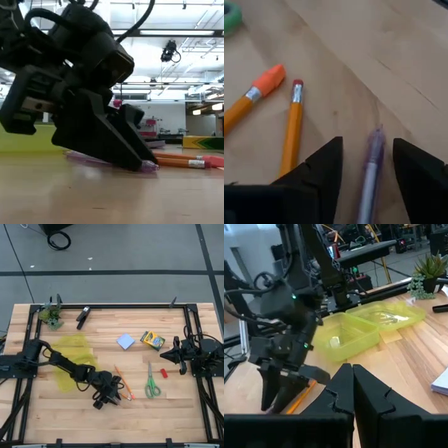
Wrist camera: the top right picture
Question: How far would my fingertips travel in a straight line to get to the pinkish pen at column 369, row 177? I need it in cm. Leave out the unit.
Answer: 1.5

